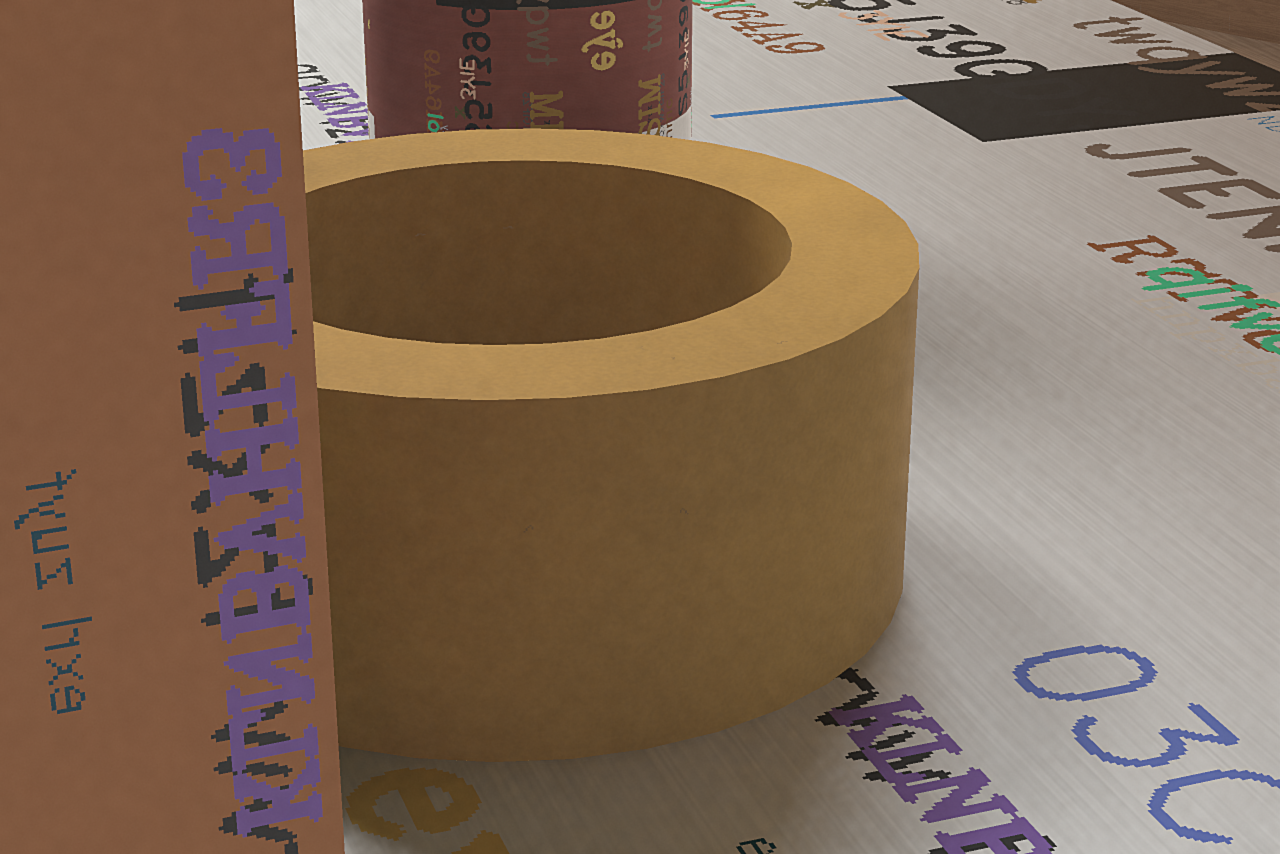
Q: Work out how much farther the surface at (553, 336) lies from the camera than the surface at (806, 339) does.
Options: 0.02 metres | 0.08 metres | 0.04 metres | 0.17 metres
A: 0.08 metres
Q: Which of the surface at (388, 497) and the surface at (361, 297) is at the front, depth-wise?
Options: the surface at (361, 297) | the surface at (388, 497)
A: the surface at (388, 497)
Q: camera distance: the surface at (1144, 674) less than the surface at (442, 128)?
Options: Yes | No
A: Yes
Q: Find the distance between the surface at (327, 159) and the camera.
Options: 0.64 metres | 0.35 metres
A: 0.35 metres
Q: How far is the surface at (1144, 674) located from the surface at (361, 297)?
Options: 0.13 metres | 0.20 metres | 0.31 metres | 0.08 metres
A: 0.13 metres
Q: I'd like to know the distance between the surface at (327, 159) and the surface at (388, 497).
Options: 0.20 metres | 0.28 metres | 0.14 metres | 0.09 metres
A: 0.09 metres
